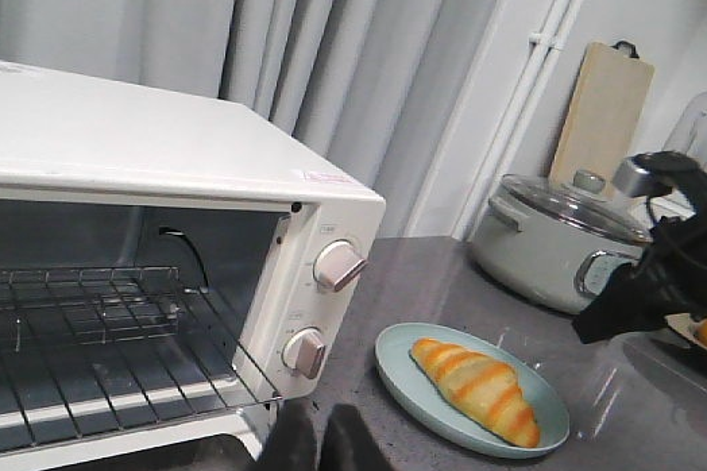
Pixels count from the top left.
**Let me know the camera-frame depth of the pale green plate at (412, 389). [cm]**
About 63.0 cm

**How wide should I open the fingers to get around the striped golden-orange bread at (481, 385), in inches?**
About 2.4 in

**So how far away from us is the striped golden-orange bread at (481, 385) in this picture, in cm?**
About 61.7 cm

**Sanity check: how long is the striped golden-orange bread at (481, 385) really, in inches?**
About 5.4 in

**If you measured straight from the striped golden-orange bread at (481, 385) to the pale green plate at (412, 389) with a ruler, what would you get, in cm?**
About 6.3 cm

